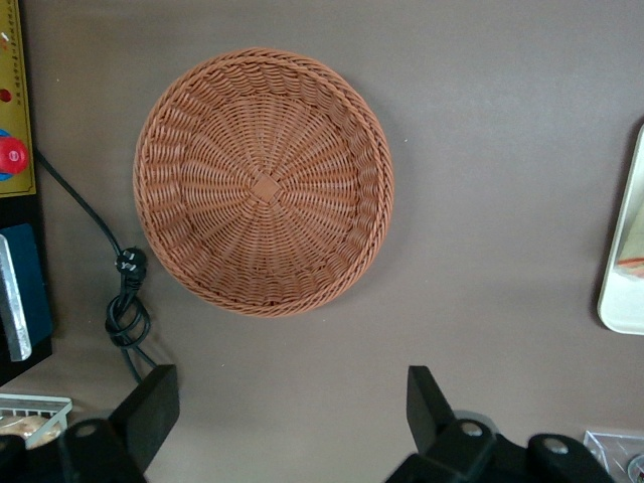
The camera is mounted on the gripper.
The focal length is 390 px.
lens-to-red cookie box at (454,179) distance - not in the image
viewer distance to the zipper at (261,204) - zipper not visible
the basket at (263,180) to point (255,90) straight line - 102 mm
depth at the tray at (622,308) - 471 mm
